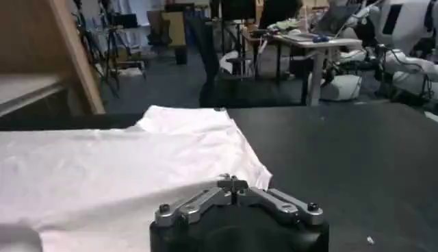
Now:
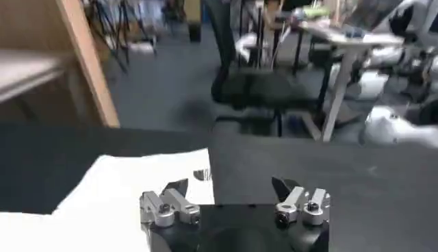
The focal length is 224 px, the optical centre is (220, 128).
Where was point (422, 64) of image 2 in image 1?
[377, 58]
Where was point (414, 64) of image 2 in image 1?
[373, 59]
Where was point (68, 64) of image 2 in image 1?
[67, 80]
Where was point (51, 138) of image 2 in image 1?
[67, 121]
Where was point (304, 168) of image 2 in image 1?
[268, 118]
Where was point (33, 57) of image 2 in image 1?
[36, 76]
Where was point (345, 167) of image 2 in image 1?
[299, 115]
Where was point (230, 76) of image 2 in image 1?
[216, 84]
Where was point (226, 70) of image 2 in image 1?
[211, 80]
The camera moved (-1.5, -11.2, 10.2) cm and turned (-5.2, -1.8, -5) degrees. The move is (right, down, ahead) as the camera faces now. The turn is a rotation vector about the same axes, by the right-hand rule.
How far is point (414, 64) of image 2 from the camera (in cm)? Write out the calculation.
Same point in image 1: (373, 59)
Lens distortion: small
With the camera's turn undone = (373, 59) rotated by (5.2, 1.8, 5) degrees = (395, 49)
Shift in x = 395 - 414 = -19 px
Pixels from centre = 395 - 220 = 175 px
Depth = (focal length × move right - pixels from centre × move ahead) / shift = (224 × (-1.5) - 175 × 10.2) / (-19) = (-336 - 1785) / (-19) = -2121 / (-19) = 111.6 cm
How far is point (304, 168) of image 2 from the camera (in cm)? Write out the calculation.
Same point in image 1: (268, 118)
Lens distortion: small
With the camera's turn undone = (268, 118) rotated by (5.2, 1.8, 5) degrees = (277, 102)
Shift in y = 102 - 168 = -66 px
Pixels from centre = 102 - 128 = -26 px
Depth = (focal length × move down - pixels from centre × move ahead) / shift = (224 × (-11.2) - (-26) × 10.2) / (-66) = (-2508.8 - (-265.2)) / (-66) = -2243.6 / (-66) = 34.0 cm
